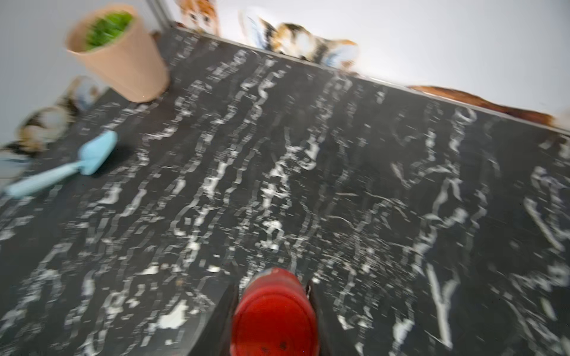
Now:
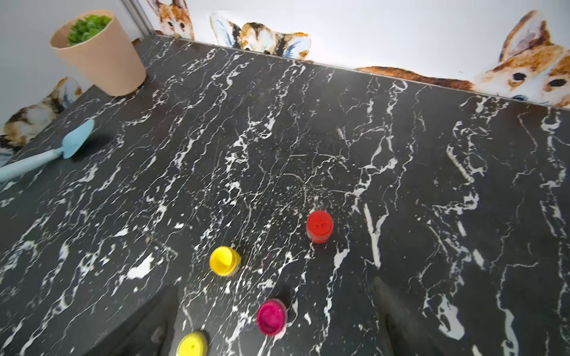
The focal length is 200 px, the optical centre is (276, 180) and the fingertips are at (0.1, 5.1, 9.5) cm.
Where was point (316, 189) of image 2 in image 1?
[369, 240]
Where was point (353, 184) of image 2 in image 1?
[413, 237]
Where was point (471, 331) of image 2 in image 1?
out of view
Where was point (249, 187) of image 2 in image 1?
[291, 228]
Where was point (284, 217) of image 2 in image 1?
[333, 272]
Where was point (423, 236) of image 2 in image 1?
[500, 312]
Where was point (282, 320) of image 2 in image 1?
out of view
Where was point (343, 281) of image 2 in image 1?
out of view
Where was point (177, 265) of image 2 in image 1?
[213, 316]
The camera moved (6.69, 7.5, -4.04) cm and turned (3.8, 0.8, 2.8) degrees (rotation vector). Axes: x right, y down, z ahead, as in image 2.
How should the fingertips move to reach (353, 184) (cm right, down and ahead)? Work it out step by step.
In image 1: (413, 237)
Lens distortion: small
With the camera's turn undone = (413, 237) rotated by (-3.8, -0.8, -2.8) degrees = (415, 244)
Disparity in x = 415 − 353 = 62 px
Pixels from centre = 415 − 276 = 139 px
Depth = (focal length × move right − pixels from centre × move ahead) ÷ disparity = (200 × 6.69 − 139 × (-4.04)) ÷ 62 = (1338 − (-561.56)) ÷ 62 = 1899.56 ÷ 62 = 30.6 cm
Right of the camera = (x − centre x) × depth ÷ focal length = (353 − 276) × 30.6 ÷ 200 = 11.8 cm
Down from the camera = (y − centre y) × depth ÷ focal length = (184 − 180) × 30.6 ÷ 200 = 0.6 cm
From the fingertips = (right, down, depth) − fingertips = (11.8, 0.6, 30.6) − (0.1, 5.1, 9.5) = (11.7, -4.5, 21.1) cm
Is that point where the fingertips would close? no
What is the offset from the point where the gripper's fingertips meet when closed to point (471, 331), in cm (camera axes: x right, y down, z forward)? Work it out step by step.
In image 1: out of view, so can't triangulate
Depth ≈ 21.4 cm
Right of the camera ≈ 21.0 cm
Down from the camera ≈ 15.1 cm
From the fingertips = (right, down, depth) − fingertips = (21.0, 15.1, 21.4) − (0.1, 5.1, 9.5) = (20.9, 10.0, 11.9) cm
Is that point where the fingertips would close? no
